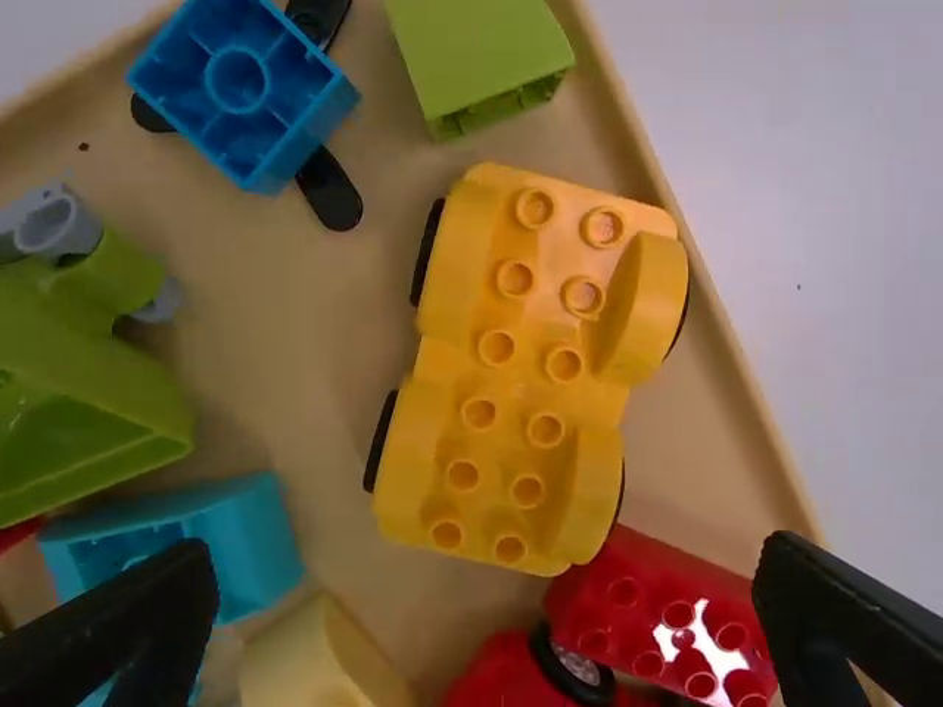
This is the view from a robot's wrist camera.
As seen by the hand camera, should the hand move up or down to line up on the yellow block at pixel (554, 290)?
Up
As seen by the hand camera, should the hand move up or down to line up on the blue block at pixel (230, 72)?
Up
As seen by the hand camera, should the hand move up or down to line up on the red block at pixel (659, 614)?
Down
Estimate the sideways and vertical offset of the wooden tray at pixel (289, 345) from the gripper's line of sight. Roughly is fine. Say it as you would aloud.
Left by five centimetres; up by one centimetre
